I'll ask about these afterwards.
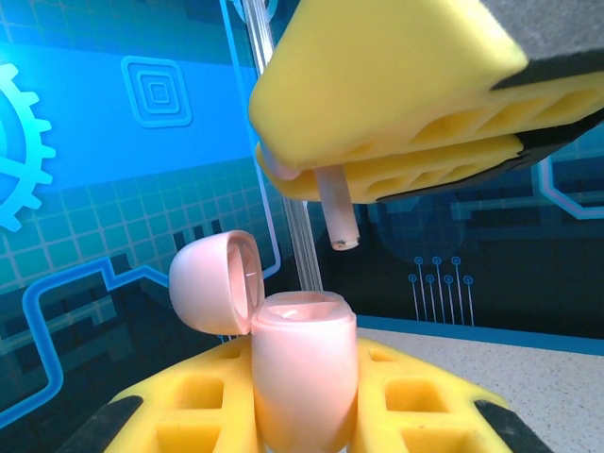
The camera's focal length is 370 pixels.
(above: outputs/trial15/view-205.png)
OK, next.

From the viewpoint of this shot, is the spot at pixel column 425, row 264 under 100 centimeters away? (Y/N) Y
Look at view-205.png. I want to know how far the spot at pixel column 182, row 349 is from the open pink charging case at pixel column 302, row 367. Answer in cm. 63.4
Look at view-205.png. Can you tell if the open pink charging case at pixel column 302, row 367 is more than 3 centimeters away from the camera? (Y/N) Y
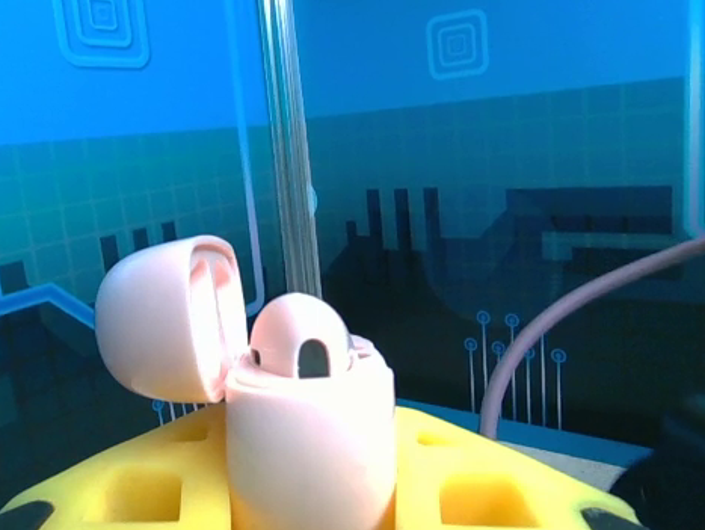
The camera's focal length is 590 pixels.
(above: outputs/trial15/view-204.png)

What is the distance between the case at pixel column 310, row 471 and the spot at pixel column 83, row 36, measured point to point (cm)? 64.3
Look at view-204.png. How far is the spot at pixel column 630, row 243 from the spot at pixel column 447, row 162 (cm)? 22.8
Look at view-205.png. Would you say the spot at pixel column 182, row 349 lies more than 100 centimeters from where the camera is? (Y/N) N
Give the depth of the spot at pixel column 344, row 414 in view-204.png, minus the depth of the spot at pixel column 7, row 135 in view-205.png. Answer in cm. -39.0
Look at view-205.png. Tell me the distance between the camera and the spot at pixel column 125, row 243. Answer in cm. 56.3
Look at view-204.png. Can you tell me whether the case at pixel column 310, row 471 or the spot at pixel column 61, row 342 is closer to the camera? case at pixel column 310, row 471
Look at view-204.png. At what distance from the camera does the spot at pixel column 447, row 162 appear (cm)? 75.0
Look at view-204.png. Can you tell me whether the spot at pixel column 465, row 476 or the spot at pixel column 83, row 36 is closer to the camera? spot at pixel column 465, row 476
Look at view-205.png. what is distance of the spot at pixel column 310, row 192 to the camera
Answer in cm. 7.9
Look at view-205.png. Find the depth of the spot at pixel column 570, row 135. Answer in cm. 9.1
